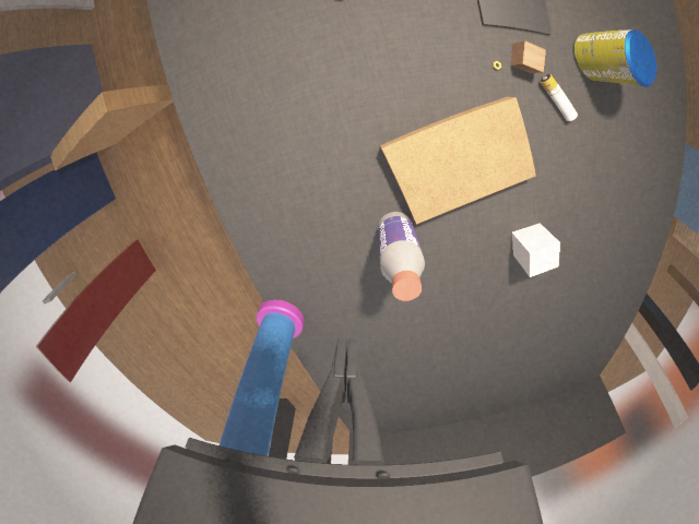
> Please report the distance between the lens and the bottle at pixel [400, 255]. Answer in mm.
about 285 mm
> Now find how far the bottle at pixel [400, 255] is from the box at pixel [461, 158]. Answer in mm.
about 146 mm
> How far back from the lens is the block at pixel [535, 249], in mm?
about 322 mm
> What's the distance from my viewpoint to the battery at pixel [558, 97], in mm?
about 236 mm
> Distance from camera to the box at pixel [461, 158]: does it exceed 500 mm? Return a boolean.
false
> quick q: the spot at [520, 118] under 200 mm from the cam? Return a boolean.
false
